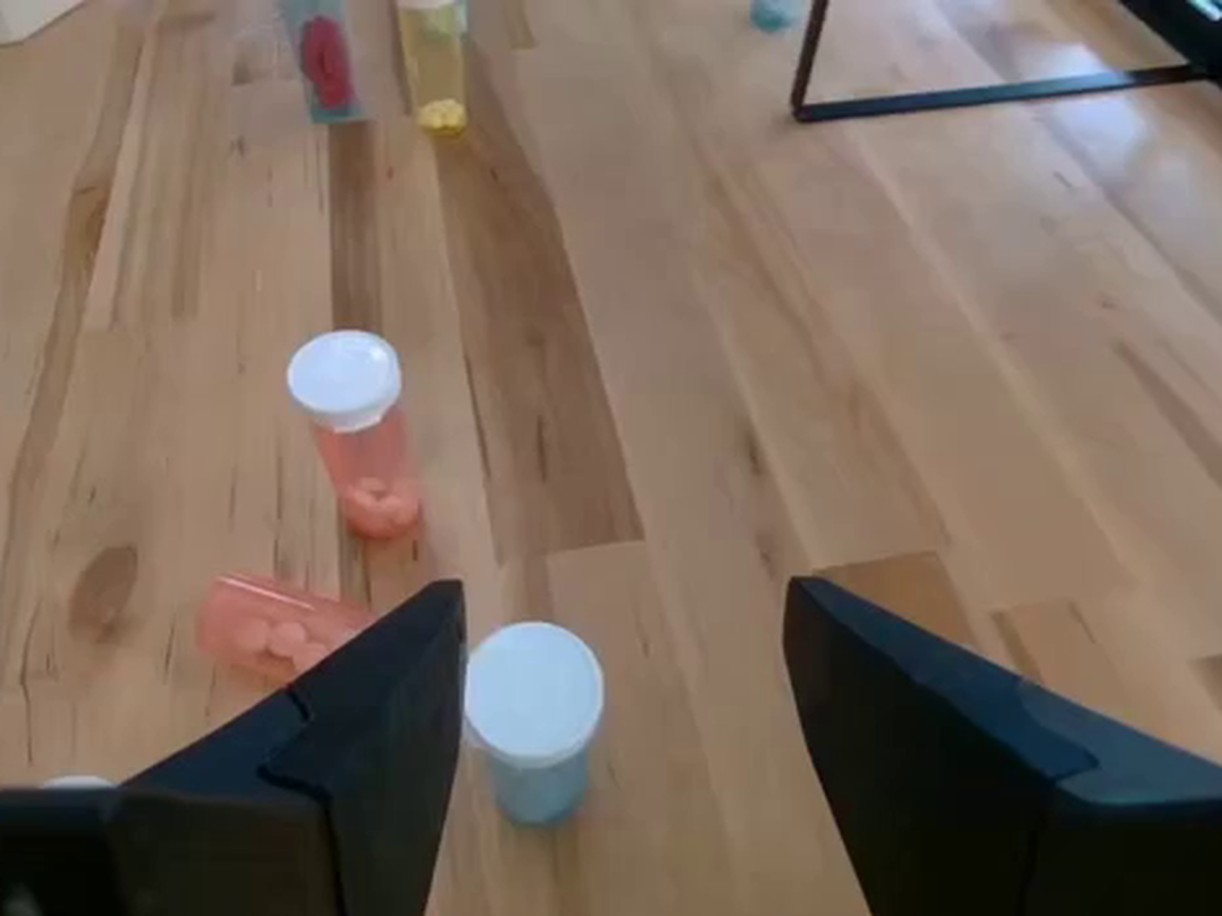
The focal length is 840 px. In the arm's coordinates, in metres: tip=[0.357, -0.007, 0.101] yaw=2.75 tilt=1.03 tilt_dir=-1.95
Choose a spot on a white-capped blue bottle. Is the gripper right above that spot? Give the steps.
White-capped blue bottle: at (535, 720)
Going straight down, the gripper lands at: (608, 841)
Offset right in the image ~ -0.015 m
Offset up in the image ~ 0.005 m
Image right, in the arm's axes = (cos(yaw), sin(yaw)) = (cos(2.75), sin(2.75)) = (-0.924, 0.382)
Image up, in the arm's axes = (-sin(yaw), cos(yaw)) = (-0.382, -0.924)
Move = offset right * image right + offset up * image up = -0.015 * (-0.924, 0.382) + 0.005 * (-0.382, -0.924) = (0.012, -0.010) m
Target = tip + move = (0.357, -0.007) + (0.012, -0.010) = (0.369, -0.017) m
Length of the move = sqrt(0.012**2 + (-0.010)**2) = 0.016 m
Lined up (within 0.02 m)? 0.016 < 0.02, so yes
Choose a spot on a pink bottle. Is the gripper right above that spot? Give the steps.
Pink bottle: at (356, 426)
Going straight down, the gripper lands at: (608, 841)
Offset right in the image ~ -0.059 m
Offset up in the image ~ 0.078 m
Image right, in the arm's axes = (cos(yaw), sin(yaw)) = (cos(2.75), sin(2.75)) = (-0.924, 0.382)
Image up, in the arm's axes = (-sin(yaw), cos(yaw)) = (-0.382, -0.924)
Move = offset right * image right + offset up * image up = -0.059 * (-0.924, 0.382) + 0.078 * (-0.382, -0.924) = (0.025, -0.095) m
Target = tip + move = (0.357, -0.007) + (0.025, -0.095) = (0.382, -0.102) m
Length of the move = sqrt(0.025**2 + (-0.095)**2) = 0.098 m
Lined up (within 0.02 m)? 0.098 >= 0.02, so no
